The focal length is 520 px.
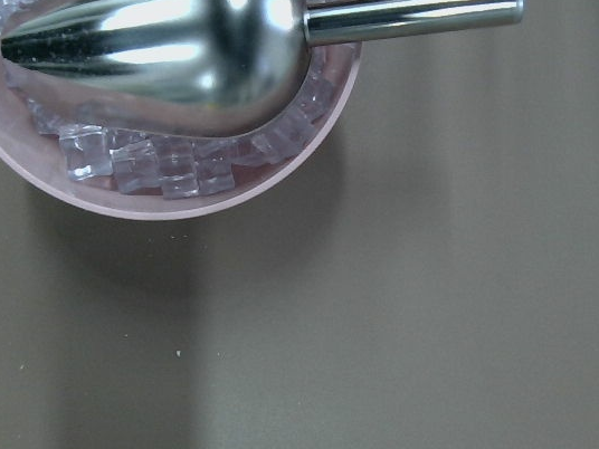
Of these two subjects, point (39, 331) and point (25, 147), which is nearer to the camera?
point (25, 147)

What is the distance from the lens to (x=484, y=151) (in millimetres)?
351

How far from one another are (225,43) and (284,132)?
0.057 metres

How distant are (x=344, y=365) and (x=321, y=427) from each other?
0.042 m

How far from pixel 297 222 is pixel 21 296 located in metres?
0.184

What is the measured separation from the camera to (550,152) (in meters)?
0.353

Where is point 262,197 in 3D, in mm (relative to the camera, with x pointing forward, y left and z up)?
(342, 25, 18)

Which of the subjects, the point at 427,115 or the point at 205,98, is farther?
the point at 427,115

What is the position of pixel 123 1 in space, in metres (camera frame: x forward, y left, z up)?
(0.242, 0.082, 0.104)

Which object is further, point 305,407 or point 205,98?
point 305,407

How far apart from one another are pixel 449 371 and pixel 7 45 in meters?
0.318

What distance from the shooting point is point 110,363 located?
0.332m

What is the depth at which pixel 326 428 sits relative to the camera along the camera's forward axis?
33.6 centimetres

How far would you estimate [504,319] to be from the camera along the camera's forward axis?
1.134ft

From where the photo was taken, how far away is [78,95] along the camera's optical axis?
25.6 centimetres

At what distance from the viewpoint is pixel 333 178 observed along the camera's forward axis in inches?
13.58

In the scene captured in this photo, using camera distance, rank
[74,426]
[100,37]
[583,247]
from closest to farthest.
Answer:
[100,37] < [74,426] < [583,247]

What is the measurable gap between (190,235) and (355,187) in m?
0.114

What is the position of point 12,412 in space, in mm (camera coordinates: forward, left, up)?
(328, 182, -120)

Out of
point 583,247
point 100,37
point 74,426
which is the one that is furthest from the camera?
point 583,247

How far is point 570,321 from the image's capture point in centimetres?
34.8

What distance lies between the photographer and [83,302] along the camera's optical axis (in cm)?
33.3

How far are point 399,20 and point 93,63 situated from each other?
5.64 inches
